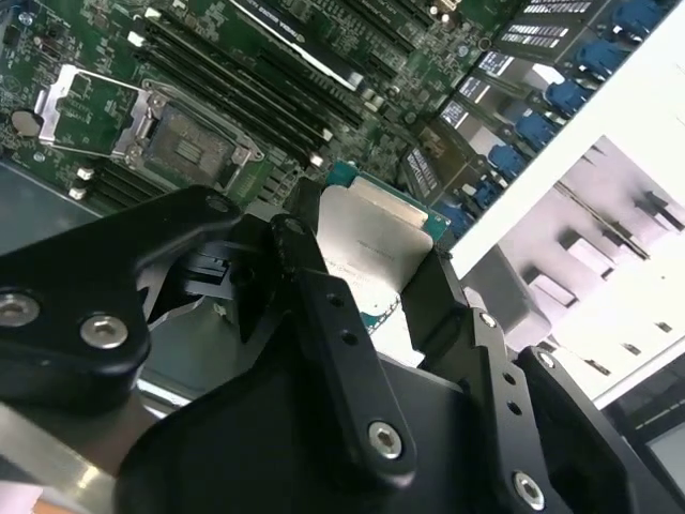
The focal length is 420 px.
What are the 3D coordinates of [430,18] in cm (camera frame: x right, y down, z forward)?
(6.2, -16.3, 28.9)

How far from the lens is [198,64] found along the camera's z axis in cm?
30.9

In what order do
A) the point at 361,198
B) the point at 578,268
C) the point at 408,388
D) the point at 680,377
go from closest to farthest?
the point at 408,388 < the point at 361,198 < the point at 578,268 < the point at 680,377

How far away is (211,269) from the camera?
0.338ft

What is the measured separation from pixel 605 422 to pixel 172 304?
10.3 cm

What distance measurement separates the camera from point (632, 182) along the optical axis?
36.6 centimetres

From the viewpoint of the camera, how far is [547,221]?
0.383 m

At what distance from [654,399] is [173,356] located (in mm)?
1920

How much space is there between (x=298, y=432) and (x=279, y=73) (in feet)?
0.977

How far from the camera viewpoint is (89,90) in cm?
31.9

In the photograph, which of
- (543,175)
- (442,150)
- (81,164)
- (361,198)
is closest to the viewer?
(361,198)

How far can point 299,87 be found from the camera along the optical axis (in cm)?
31.8

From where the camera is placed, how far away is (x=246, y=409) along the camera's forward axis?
2.58 inches

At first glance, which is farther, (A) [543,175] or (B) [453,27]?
(B) [453,27]

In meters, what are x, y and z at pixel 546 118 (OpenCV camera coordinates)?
(0.103, -0.069, 0.211)

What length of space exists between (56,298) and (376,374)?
0.169ft

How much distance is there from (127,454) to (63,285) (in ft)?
0.091

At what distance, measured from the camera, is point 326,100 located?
0.321 m

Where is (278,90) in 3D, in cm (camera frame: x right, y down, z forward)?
(-4.7, -12.4, 31.9)

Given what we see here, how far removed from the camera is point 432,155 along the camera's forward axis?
28.1cm

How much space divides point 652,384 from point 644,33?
1.848m

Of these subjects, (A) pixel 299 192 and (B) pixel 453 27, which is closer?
(A) pixel 299 192

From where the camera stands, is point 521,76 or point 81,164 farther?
point 81,164
